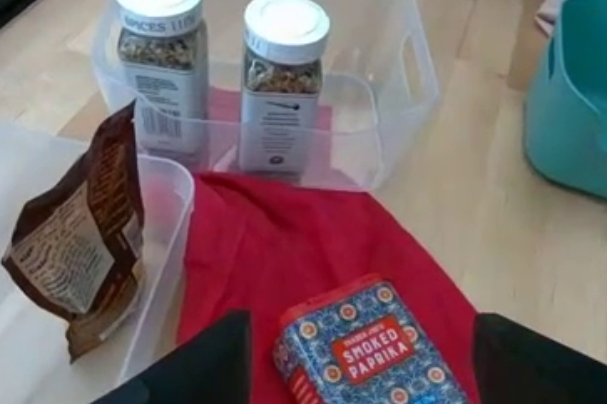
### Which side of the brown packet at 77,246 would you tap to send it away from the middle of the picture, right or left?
right

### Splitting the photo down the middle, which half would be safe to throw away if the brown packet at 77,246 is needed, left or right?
right

